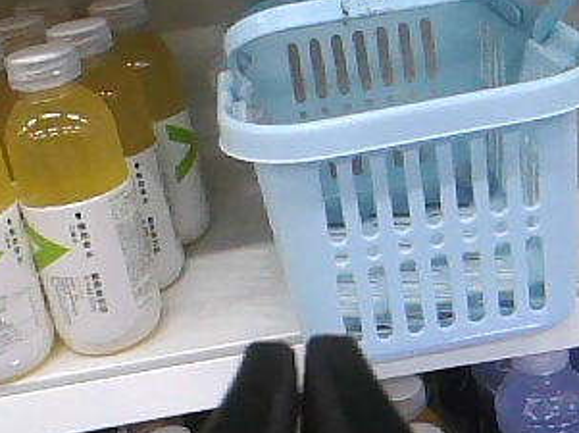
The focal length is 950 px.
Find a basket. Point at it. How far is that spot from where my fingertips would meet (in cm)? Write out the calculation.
Where the fingertips would meet: pixel (301, 405), depth ≈ 12.0 cm
Basket: pixel (427, 228), depth ≈ 47.9 cm
Forward = object depth - fingertip depth = 47.9 - 12.0 = 35.9 cm
Right of the fingertips ≈ 6.5 cm
Down from the fingertips ≈ 0.0 cm
Total distance = sqrt(forward^2 + right^2 + down^2) = sqrt(35.9^2 + 6.5^2 + 0.0^2) = 36.5 cm
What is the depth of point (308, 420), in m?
0.10
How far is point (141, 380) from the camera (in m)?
0.56
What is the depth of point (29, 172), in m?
0.54
